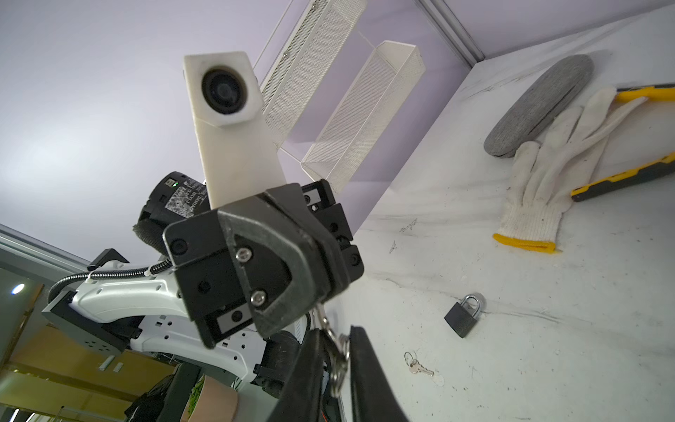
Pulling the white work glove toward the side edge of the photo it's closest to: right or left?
right
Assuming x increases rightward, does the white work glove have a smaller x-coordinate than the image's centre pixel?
no
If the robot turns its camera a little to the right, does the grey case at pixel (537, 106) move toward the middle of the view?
yes
